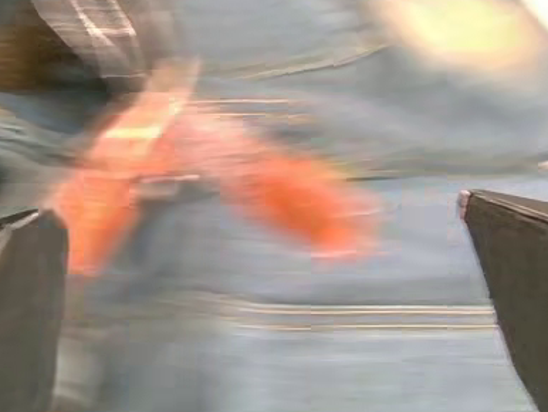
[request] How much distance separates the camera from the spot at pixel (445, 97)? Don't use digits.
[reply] three hundred twenty-four millimetres
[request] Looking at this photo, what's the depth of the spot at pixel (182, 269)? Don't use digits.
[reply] one hundred ninety-two millimetres
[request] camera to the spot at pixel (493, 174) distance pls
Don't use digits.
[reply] two hundred ninety-six millimetres
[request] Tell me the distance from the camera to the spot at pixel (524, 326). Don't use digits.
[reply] eighty-eight millimetres
